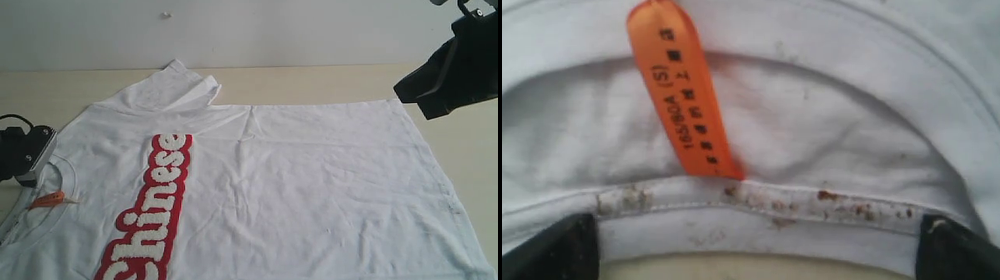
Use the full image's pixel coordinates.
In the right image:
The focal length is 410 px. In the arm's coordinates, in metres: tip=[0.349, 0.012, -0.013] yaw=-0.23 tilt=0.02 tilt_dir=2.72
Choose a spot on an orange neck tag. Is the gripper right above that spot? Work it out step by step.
Orange neck tag: at (679, 86)
Spot straight below the gripper: (762, 242)
Gap right in the image ≈ -0.020 m
Gap up in the image ≈ 0.049 m
Image right, in the arm's axes = (cos(yaw), sin(yaw)) = (cos(-0.23), sin(-0.23)) = (0.974, -0.228)
Image up, in the arm's axes = (-sin(yaw), cos(yaw)) = (0.228, 0.974)
Move = gap right × image right + gap up × image up = -0.020 × (0.974, -0.228) + 0.049 × (0.228, 0.974) = (-0.008, 0.052) m
New position = tip + move = (0.349, 0.012) + (-0.008, 0.052) = (0.341, 0.064) m
Distance to move = √((-0.008)² + 0.052²) = 0.053 m
Lined up (within 0.02 m)? 0.053 ≥ 0.02, so no
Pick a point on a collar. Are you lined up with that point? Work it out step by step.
Collar: at (766, 211)
Spot straight below the gripper: (762, 242)
Gap right in the image ≈ 0.001 m
Gap up in the image ≈ 0.012 m
Image right, in the arm's axes = (cos(yaw), sin(yaw)) = (cos(-0.23), sin(-0.23)) = (0.974, -0.228)
Image up, in the arm's axes = (-sin(yaw), cos(yaw)) = (0.228, 0.974)
Move = gap right × image right + gap up × image up = 0.001 × (0.974, -0.228) + 0.012 × (0.228, 0.974) = (0.004, 0.011) m
New position = tip + move = (0.349, 0.012) + (0.004, 0.011) = (0.353, 0.023) m
Distance to move = √(0.004² + 0.011²) = 0.012 m
Lined up (within 0.02 m)? 0.012 < 0.02, so yes
